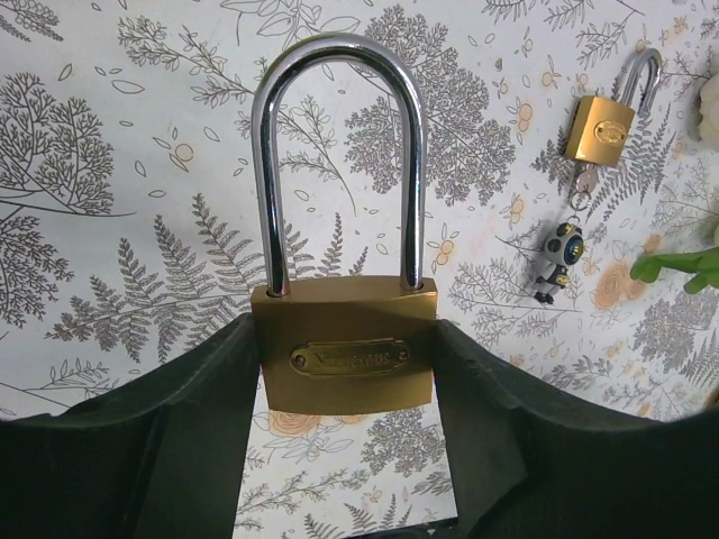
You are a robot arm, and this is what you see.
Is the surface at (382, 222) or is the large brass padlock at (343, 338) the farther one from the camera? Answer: The surface at (382, 222).
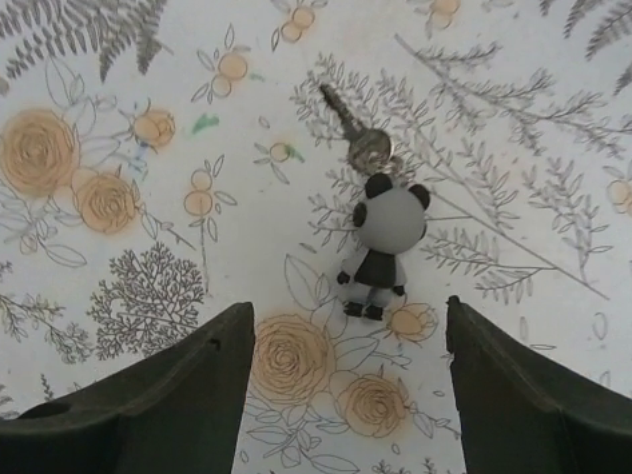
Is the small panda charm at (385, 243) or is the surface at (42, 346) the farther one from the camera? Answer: The surface at (42, 346).
